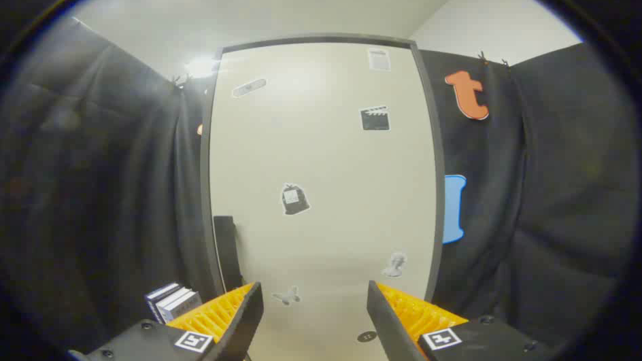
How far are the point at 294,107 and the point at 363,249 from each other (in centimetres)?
25.1

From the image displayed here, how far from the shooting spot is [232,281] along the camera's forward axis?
0.900 ft

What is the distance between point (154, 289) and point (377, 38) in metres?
1.127

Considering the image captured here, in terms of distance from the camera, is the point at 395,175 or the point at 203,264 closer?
the point at 395,175

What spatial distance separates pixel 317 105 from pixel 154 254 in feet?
2.899

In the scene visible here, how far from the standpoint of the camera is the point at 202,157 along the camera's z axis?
0.304 metres

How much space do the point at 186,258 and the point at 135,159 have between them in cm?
53.0

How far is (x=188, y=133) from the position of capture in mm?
872

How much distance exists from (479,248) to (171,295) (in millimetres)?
1117

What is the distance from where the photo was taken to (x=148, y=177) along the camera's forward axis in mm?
703

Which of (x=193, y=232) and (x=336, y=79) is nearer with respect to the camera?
(x=336, y=79)

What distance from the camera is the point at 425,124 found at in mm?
298

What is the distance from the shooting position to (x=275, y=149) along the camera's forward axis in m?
0.300

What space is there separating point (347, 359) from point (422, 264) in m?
0.270

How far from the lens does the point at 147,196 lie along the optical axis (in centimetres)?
68.9

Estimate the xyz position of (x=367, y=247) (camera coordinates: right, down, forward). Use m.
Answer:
(0.066, 0.107, 0.297)

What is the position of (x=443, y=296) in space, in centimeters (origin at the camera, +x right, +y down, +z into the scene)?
(54.6, 57.7, 74.8)

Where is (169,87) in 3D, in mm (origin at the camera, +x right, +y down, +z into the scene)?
(-714, -529, 793)

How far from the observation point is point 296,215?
0.975 feet

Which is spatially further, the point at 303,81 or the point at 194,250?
the point at 194,250

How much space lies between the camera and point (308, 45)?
305 mm
